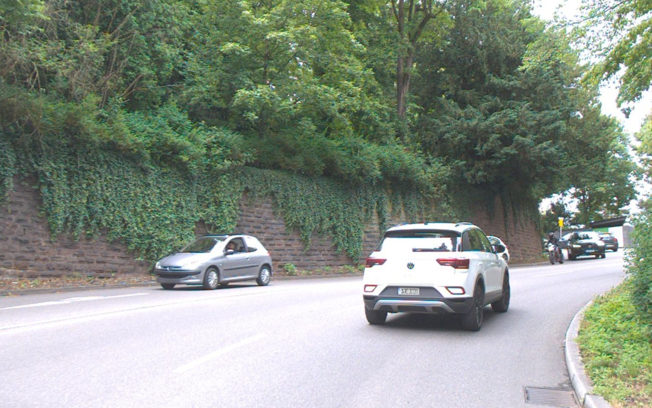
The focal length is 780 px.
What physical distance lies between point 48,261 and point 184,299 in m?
5.88

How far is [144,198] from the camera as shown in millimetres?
23447

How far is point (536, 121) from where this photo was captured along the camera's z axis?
37.7 m

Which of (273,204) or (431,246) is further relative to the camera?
(273,204)

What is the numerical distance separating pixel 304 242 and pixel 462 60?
1506 centimetres

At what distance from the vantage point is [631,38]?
53.1 feet

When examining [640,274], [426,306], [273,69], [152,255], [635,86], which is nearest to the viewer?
[640,274]

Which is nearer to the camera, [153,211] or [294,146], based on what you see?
[153,211]

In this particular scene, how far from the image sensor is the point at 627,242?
10.9 meters

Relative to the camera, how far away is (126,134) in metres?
22.7

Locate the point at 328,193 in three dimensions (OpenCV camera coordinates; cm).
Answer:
(11, -40, 3092)

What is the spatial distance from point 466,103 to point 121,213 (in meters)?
22.7

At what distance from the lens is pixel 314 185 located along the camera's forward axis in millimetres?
30199

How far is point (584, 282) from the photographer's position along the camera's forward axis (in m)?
20.0

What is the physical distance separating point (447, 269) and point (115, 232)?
45.4 ft

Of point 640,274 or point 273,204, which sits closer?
point 640,274

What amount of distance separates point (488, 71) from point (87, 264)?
23931mm

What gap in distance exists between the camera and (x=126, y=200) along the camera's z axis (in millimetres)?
22941

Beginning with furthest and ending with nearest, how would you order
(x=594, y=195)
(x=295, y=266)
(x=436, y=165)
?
(x=594, y=195)
(x=436, y=165)
(x=295, y=266)

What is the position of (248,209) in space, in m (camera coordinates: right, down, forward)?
(-2.75, 0.19, 27.55)

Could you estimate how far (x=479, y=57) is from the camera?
37460 mm

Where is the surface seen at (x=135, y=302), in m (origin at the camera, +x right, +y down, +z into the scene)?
(-3.87, 1.90, 15.61)

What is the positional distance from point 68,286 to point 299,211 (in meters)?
11.4
